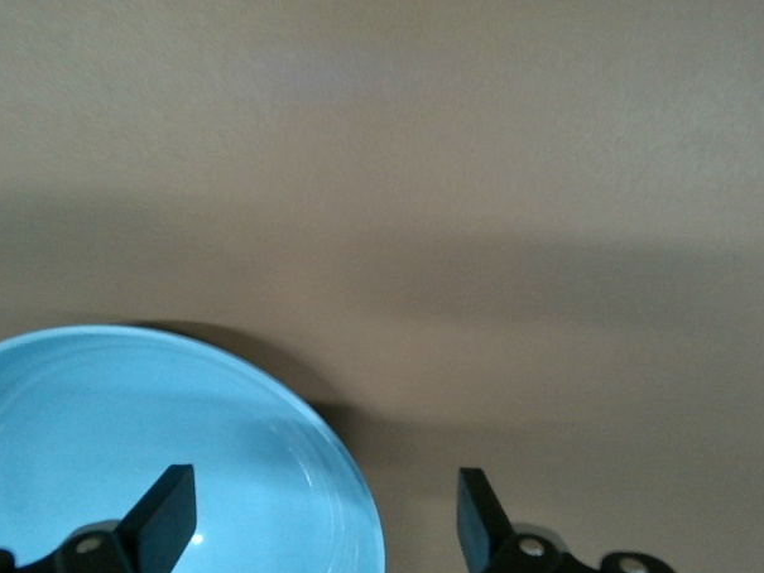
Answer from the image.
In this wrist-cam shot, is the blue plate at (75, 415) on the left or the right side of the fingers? Left.
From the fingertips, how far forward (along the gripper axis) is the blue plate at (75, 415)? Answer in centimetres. Around 3.7cm.
